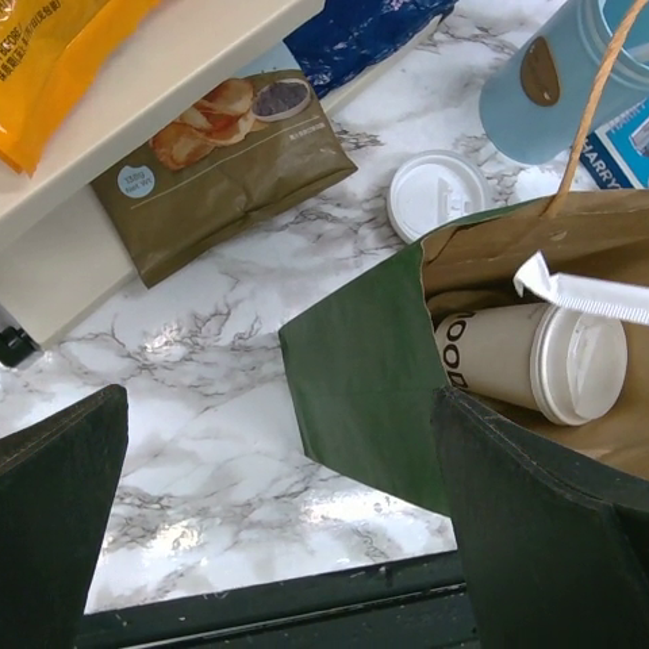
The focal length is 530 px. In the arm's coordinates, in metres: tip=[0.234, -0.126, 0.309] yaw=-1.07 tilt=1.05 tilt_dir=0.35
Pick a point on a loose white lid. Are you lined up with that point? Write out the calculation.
Loose white lid: pixel (437, 194)
Going straight down, the gripper lands at: (206, 407)
Error right in the image ≈ 0.203 m
Error up in the image ≈ 0.192 m
Image right, in the arm's axes = (cos(yaw), sin(yaw)) = (cos(-1.07), sin(-1.07)) = (0.480, -0.877)
Image up, in the arm's axes = (-sin(yaw), cos(yaw)) = (0.877, 0.480)
Move = error right · image right + error up · image up = 0.203 · (0.480, -0.877) + 0.192 · (0.877, 0.480) = (0.266, -0.086) m
Target = tip + move = (0.234, -0.126) + (0.266, -0.086) = (0.500, -0.212) m
Length of the move = √(0.266² + (-0.086)²) = 0.280 m
Lined up (within 0.02 m)? 0.280 ≥ 0.02, so no
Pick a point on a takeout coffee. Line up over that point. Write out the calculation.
Takeout coffee: pixel (534, 357)
Going straight down, the gripper lands at: (206, 407)
Error right in the image ≈ 0.196 m
Error up in the image ≈ 0.029 m
Image right, in the arm's axes = (cos(yaw), sin(yaw)) = (cos(-1.07), sin(-1.07)) = (0.480, -0.877)
Image up, in the arm's axes = (-sin(yaw), cos(yaw)) = (0.877, 0.480)
Move = error right · image right + error up · image up = 0.196 · (0.480, -0.877) + 0.029 · (0.877, 0.480) = (0.120, -0.158) m
Target = tip + move = (0.234, -0.126) + (0.120, -0.158) = (0.354, -0.284) m
Length of the move = √(0.120² + (-0.158)²) = 0.198 m
Already lined up (within 0.02 m)? 0.198 ≥ 0.02, so no
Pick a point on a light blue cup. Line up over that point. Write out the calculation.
Light blue cup: pixel (571, 68)
Going straight down, the gripper lands at: (206, 407)
Error right in the image ≈ 0.271 m
Error up in the image ≈ 0.264 m
Image right, in the arm's axes = (cos(yaw), sin(yaw)) = (cos(-1.07), sin(-1.07)) = (0.480, -0.877)
Image up, in the arm's axes = (-sin(yaw), cos(yaw)) = (0.877, 0.480)
Move = error right · image right + error up · image up = 0.271 · (0.480, -0.877) + 0.264 · (0.877, 0.480) = (0.362, -0.111) m
Target = tip + move = (0.234, -0.126) + (0.362, -0.111) = (0.596, -0.237) m
Length of the move = √(0.362² + (-0.111)²) = 0.379 m
Already lined up (within 0.02 m)? 0.379 ≥ 0.02, so no
